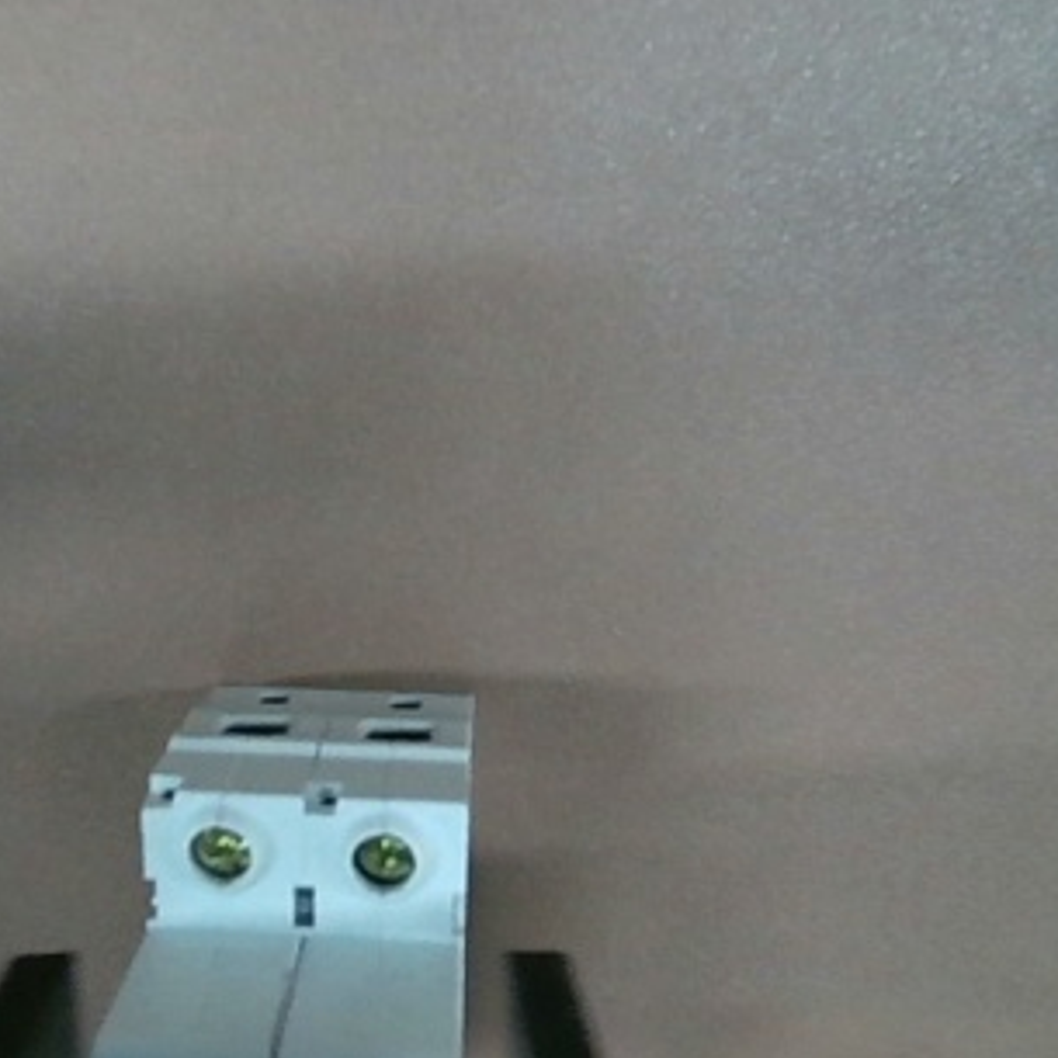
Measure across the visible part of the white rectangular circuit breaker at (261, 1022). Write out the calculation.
Real span ≈ 3.6 cm
Opposite edges: (107, 1017), (464, 1030)
Apparent span = √((464 - 107)² + (1030 - 1017)²) = 357 px
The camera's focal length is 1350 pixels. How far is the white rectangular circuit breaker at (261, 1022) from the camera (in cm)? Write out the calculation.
Depth = focal length · real span / apparent span = 1350 · 3.6 / 357 = 13.6 cm
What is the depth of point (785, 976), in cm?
18.7
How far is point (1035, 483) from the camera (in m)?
0.170
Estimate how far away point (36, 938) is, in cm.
19.7
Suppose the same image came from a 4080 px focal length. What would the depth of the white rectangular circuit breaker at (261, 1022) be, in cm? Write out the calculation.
Depth = focal length · real span / apparent span = 4080 · 3.6 / 357 = 41.1 cm
